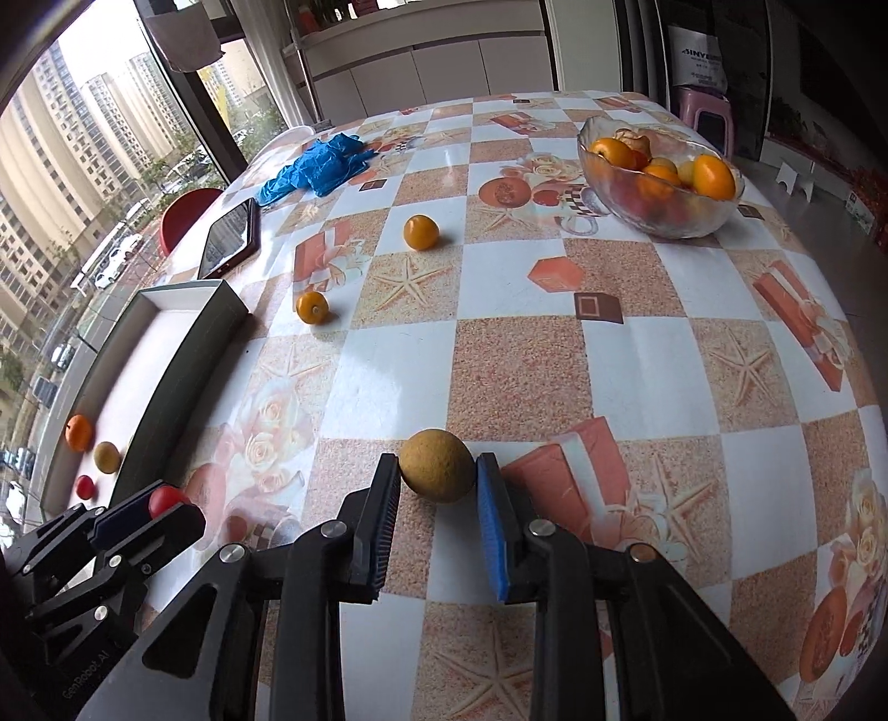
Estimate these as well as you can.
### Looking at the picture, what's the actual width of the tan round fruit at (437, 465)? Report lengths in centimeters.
Approximately 2.4 cm.

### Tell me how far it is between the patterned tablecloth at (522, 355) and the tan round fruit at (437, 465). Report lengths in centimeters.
Approximately 7.2 cm.

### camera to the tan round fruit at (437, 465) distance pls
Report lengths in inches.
Approximately 4.3 in.

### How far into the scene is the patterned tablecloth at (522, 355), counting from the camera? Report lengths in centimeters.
Approximately 15.6 cm.

